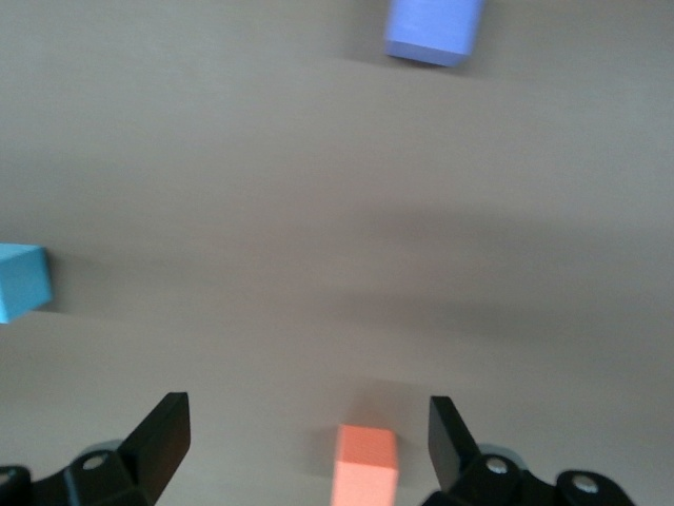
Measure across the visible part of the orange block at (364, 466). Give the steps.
True size ≈ 6.4 cm
Opposite edges: (335, 464), (397, 470)
Size in the image = √((397 - 335)² + (470 - 464)²) = 62 px
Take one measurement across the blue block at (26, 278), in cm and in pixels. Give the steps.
True size ≈ 7.0 cm
Opposite edges: (26, 245), (26, 313)
Size in the image = 313 - 245 = 68 px
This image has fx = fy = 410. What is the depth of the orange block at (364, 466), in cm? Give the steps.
Depth = focal length × true size / size in the image = 410 × 6.4 / 62 = 42.3 cm
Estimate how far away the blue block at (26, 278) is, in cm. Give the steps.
Depth = focal length × true size / size in the image = 410 × 7.0 / 68 = 42.2 cm
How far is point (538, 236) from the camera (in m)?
0.400
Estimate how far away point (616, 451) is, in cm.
47.2
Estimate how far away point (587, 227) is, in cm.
39.5
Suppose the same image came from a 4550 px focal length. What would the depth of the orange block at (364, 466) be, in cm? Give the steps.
Depth = focal length × true size / size in the image = 4550 × 6.4 / 62 = 469.7 cm
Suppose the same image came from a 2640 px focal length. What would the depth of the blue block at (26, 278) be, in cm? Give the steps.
Depth = focal length × true size / size in the image = 2640 × 7.0 / 68 = 271.8 cm
